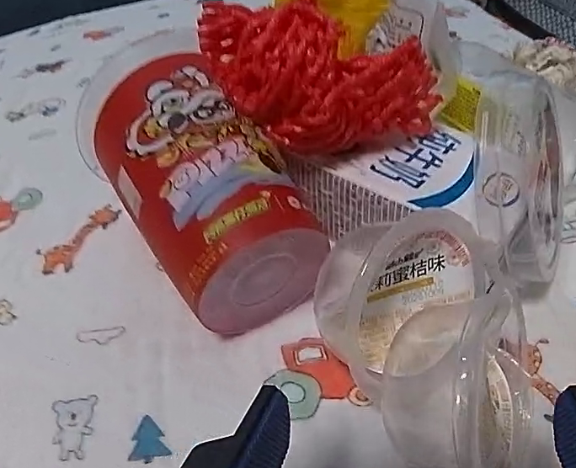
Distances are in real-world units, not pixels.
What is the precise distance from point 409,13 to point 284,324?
176mm

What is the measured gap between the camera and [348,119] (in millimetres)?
200

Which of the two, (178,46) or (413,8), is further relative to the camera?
(413,8)

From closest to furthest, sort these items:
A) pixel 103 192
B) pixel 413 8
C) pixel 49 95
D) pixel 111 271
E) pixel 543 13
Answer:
pixel 111 271 < pixel 413 8 < pixel 103 192 < pixel 49 95 < pixel 543 13

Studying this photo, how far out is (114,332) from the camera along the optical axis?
0.685 ft

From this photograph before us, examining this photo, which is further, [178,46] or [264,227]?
[178,46]

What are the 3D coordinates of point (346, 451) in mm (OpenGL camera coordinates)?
(17, -73, -164)

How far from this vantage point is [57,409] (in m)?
0.182

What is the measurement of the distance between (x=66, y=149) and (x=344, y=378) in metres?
0.243

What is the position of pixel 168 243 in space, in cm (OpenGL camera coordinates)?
(-4.3, -0.3, -18.4)

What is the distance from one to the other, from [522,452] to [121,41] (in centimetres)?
47.8

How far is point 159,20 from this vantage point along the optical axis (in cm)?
50.8

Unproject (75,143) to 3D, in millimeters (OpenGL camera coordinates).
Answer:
(-146, 60, -327)

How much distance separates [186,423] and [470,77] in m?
0.247

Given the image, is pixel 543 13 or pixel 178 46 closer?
pixel 178 46

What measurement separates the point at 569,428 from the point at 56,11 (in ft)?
4.620

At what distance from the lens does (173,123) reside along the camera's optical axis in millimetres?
194

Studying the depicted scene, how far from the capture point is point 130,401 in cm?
18.4

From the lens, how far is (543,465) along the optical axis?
0.151 metres

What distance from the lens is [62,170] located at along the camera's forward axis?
30.3 centimetres

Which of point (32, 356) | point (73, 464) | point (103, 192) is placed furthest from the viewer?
point (103, 192)

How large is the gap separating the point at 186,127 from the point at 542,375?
16.7 cm

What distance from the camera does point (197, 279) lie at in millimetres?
173
